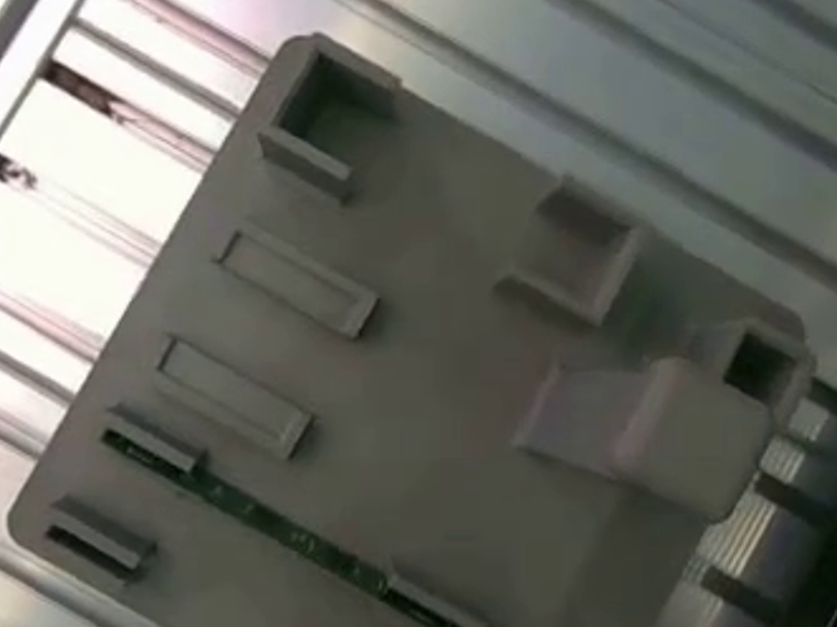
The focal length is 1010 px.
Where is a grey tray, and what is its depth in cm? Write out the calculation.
Position in the image: (423, 334)
Endpoints: (147, 276), (676, 583)
Apparent span = √((676 − 147)² + (583 − 276)²) = 612 px
Physical span ≈ 21.7 cm
Depth = focal length × physical span / apparent span = 1010 × 21.7 / 612 = 35.8 cm
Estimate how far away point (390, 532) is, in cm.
35.0
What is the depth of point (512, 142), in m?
0.365
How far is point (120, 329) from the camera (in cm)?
35.2
